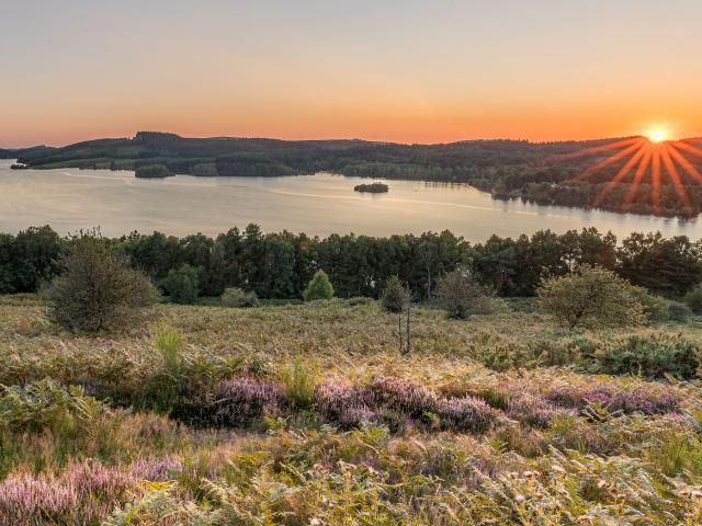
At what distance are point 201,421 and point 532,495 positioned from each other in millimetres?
3812

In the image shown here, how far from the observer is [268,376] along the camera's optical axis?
257 inches

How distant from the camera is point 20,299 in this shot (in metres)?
43.2

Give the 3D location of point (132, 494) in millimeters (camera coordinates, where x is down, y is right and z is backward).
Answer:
(1519, -1433, -2930)

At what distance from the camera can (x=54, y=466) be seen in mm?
3496

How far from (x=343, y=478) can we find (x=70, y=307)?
1775cm

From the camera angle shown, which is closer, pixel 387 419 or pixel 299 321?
pixel 387 419

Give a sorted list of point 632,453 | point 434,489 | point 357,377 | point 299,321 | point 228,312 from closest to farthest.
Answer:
1. point 434,489
2. point 632,453
3. point 357,377
4. point 299,321
5. point 228,312

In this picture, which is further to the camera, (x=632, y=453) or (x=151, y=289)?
(x=151, y=289)

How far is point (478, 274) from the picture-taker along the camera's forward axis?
7400 cm

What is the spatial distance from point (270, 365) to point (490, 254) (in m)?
72.8

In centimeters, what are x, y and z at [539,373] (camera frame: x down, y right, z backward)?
(213, 363, -863)

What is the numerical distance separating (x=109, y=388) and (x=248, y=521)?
4117 mm

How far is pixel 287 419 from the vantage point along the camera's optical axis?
17.1 feet

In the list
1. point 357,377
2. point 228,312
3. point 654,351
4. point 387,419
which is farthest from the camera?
point 228,312

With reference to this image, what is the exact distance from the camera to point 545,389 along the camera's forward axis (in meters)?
7.02

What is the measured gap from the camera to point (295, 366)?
6238 millimetres

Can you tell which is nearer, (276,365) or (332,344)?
(276,365)

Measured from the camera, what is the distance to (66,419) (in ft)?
14.6

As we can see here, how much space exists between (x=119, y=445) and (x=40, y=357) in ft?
12.6

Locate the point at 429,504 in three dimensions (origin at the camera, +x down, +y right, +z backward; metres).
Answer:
(1.70, 0.55, -3.15)

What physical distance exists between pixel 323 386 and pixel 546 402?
3231 mm

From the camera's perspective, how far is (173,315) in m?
29.5
